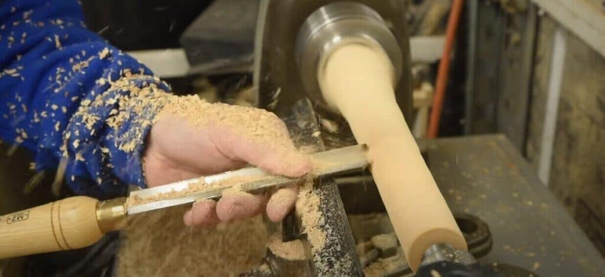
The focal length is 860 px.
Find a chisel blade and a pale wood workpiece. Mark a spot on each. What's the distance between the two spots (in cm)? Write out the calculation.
Chisel blade: pixel (251, 186), depth ≈ 63.8 cm
Pale wood workpiece: pixel (389, 149), depth ≈ 64.0 cm
Offset across the image ≈ 10.6 cm
Depth offset = 64.0 − 63.8 = 0.2 cm
Distance = √(offset across the image² + depth offset²) = √(10.6² + 0.2²) = 10.6 cm
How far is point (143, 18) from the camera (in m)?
0.799
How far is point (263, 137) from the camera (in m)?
0.665
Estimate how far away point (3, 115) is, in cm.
75.8
